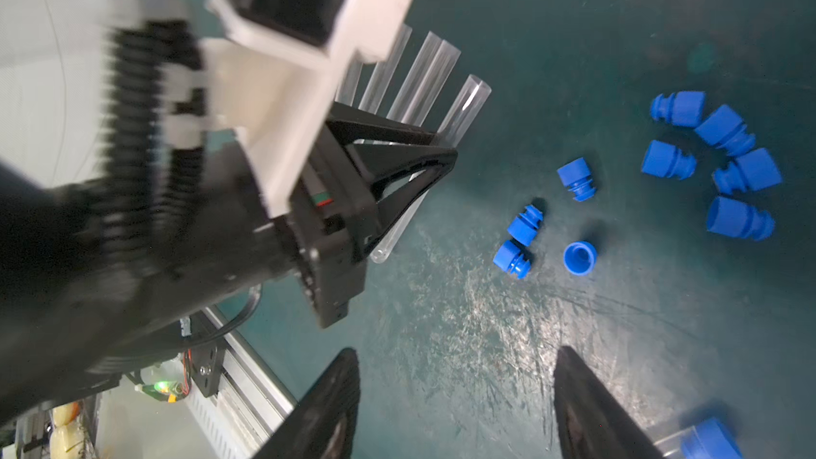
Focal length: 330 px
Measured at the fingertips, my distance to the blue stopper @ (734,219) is 0.140 m.
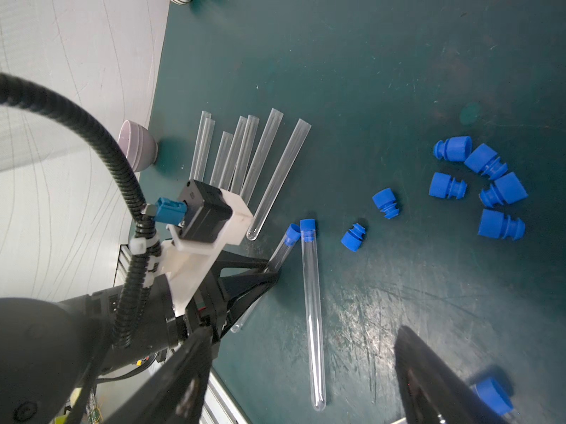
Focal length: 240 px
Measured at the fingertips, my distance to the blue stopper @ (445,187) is 0.137 m.
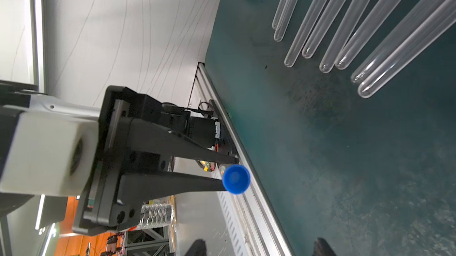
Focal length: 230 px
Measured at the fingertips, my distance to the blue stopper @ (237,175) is 0.079 m.
